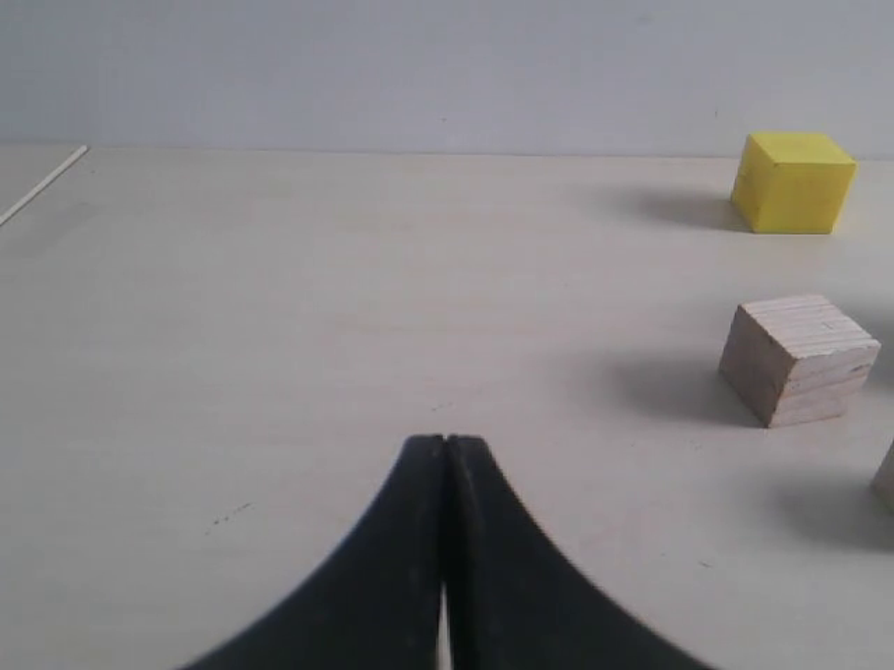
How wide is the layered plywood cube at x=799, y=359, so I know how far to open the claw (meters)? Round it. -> Best guess: 0.07 meters.
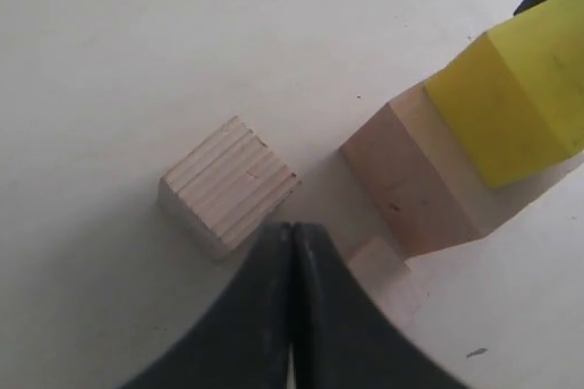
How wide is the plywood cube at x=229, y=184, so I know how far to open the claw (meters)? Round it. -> Best guess: 0.06 meters.
